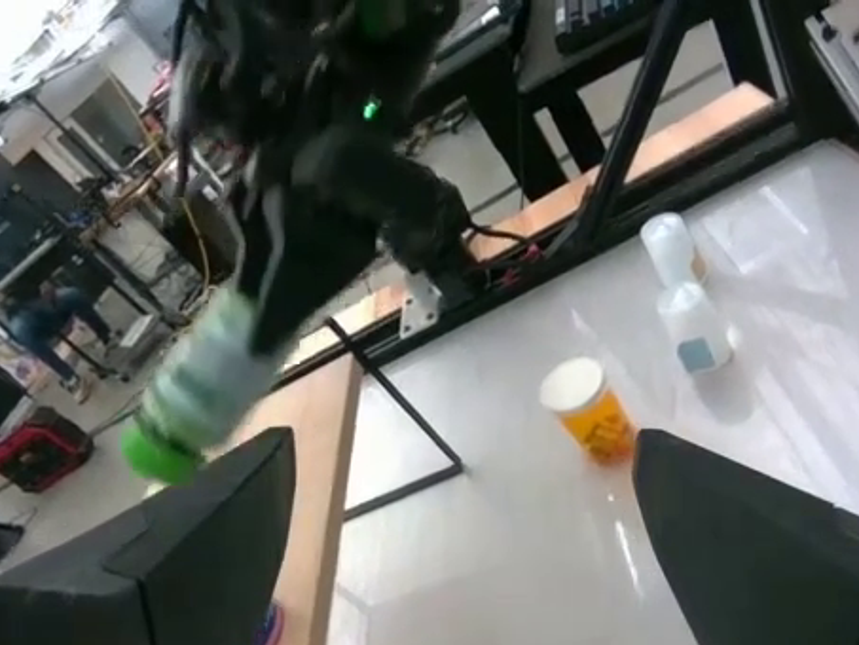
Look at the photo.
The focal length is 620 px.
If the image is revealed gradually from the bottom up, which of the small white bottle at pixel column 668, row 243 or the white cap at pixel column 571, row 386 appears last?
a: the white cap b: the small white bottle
b
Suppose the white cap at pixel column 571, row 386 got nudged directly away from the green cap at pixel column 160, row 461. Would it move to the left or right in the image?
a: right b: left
a
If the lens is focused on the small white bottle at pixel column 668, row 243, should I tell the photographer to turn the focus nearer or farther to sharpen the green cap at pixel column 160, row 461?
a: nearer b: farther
a
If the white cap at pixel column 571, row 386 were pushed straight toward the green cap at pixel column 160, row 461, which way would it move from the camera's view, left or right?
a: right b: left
b
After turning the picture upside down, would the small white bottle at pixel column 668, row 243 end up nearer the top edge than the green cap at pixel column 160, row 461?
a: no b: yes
a
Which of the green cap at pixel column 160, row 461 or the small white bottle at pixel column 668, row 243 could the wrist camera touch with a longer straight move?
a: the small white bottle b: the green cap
a
